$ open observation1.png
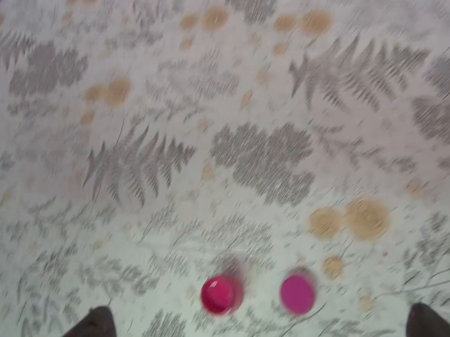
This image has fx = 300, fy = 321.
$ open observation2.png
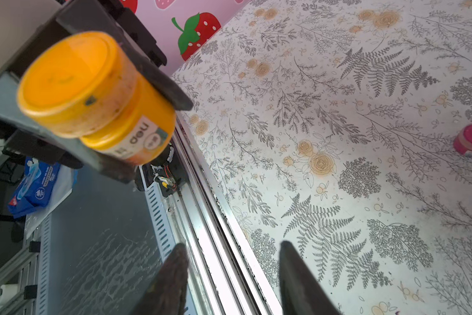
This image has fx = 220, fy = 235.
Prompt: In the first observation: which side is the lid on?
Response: right

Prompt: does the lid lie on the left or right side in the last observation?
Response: left

